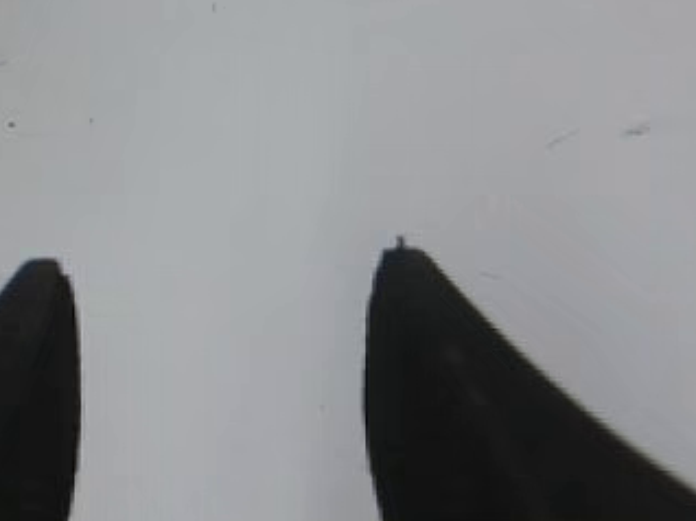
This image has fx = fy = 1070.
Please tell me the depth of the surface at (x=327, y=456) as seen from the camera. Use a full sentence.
The surface at (x=327, y=456) is at a depth of 33 centimeters.
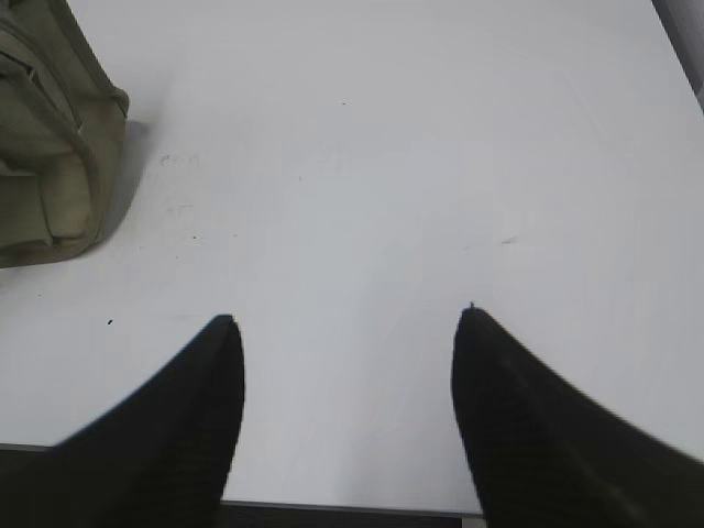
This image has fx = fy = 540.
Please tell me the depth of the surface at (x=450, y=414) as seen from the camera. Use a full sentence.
The surface at (x=450, y=414) is at a depth of 31 centimeters.
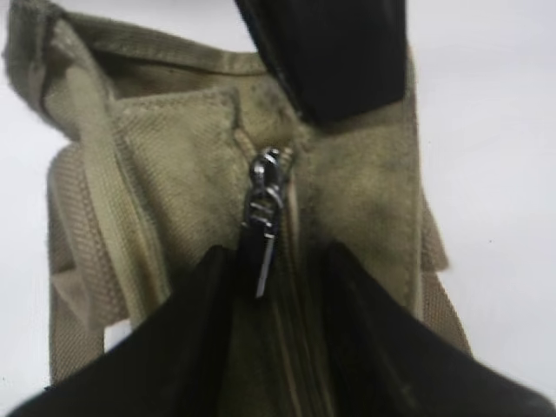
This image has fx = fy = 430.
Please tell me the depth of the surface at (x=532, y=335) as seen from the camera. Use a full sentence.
The surface at (x=532, y=335) is at a depth of 28 centimeters.
